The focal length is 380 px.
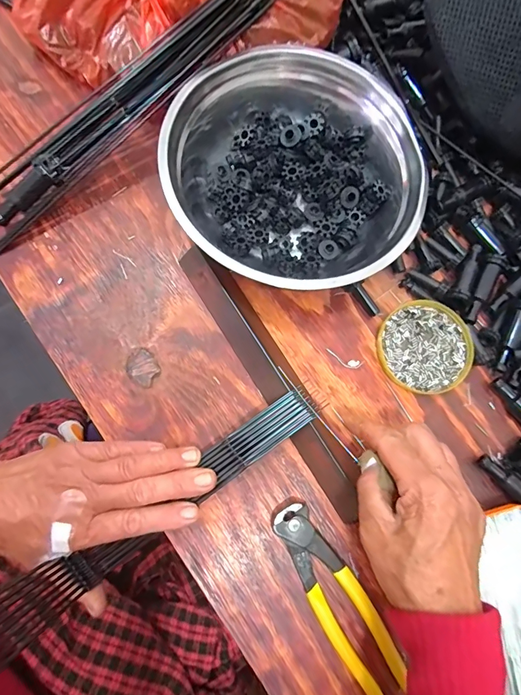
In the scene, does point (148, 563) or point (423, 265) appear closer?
point (423, 265)

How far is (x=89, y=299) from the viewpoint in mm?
341

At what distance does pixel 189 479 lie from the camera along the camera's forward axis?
297 millimetres

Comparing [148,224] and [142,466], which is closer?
[142,466]

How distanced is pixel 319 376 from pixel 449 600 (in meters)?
0.179

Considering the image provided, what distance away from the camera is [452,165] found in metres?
0.388

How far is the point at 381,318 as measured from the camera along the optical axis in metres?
0.354

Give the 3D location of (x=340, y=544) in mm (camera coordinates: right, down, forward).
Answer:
(65, 160, 312)

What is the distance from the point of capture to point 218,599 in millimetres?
301

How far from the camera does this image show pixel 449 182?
0.379 meters

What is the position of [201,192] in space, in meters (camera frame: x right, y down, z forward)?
(-0.056, -0.147, 0.364)

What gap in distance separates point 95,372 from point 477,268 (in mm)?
362

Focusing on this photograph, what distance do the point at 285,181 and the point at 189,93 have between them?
108 millimetres

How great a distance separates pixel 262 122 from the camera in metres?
0.371

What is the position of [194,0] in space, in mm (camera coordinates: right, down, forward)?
(-54, -285, 316)

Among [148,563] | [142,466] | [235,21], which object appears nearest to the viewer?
[142,466]

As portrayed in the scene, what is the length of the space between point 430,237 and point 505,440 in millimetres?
200

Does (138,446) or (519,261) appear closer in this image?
(138,446)

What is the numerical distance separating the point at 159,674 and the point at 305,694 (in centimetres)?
16.7

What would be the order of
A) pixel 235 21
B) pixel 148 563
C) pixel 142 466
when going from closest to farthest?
pixel 142 466, pixel 235 21, pixel 148 563

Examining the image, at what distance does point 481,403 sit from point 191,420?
260 millimetres

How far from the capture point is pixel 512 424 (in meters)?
0.345

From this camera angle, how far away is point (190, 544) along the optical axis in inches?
11.89
